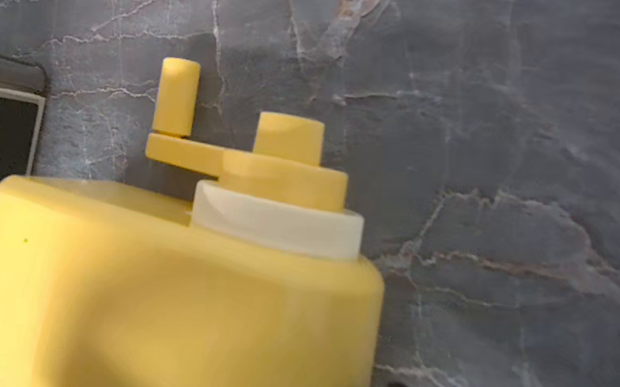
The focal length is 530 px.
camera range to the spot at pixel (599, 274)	11.8 centimeters
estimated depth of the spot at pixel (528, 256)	12.1 centimeters
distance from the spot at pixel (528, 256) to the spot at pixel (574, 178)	1.7 centimeters
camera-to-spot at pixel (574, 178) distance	11.9 centimeters
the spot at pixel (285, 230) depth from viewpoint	9.7 centimeters
